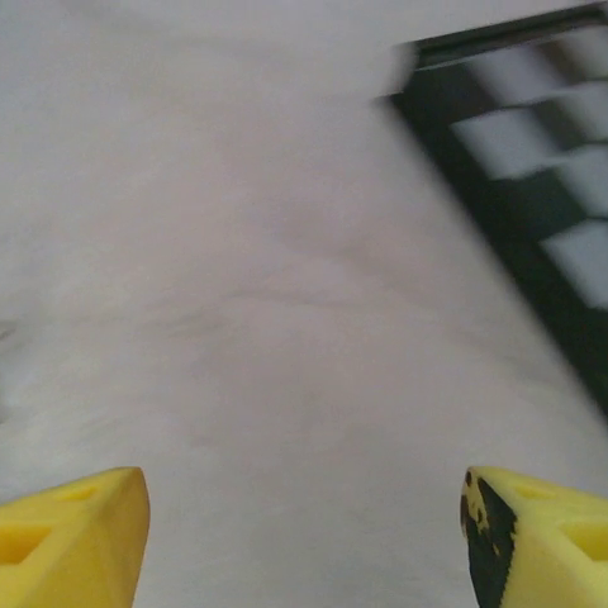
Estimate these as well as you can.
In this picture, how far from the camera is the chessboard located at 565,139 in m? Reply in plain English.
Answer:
Somewhere near 0.274 metres.
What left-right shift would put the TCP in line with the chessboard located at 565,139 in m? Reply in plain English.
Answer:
Estimate: 0.146 metres right.
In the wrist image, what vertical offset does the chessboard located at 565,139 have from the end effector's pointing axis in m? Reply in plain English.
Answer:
0.034 metres up in the wrist view.
